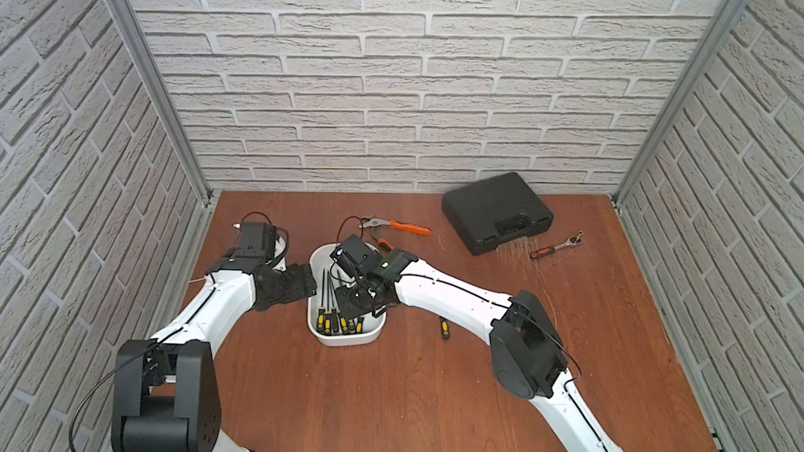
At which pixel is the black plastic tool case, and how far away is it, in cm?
(487, 214), 113.2 cm
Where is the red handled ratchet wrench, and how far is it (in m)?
(577, 238), 1.113 m
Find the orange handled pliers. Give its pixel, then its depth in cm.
(374, 221), 116.1 cm
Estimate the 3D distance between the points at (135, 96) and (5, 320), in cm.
52.9
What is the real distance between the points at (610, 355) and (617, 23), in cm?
69.5
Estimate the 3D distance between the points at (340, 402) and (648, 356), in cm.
66.0
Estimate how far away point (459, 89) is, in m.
1.024
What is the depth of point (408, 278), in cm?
68.4
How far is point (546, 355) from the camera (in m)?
0.604
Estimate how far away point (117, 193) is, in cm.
87.9
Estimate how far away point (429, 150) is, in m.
1.160
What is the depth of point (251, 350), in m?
0.936
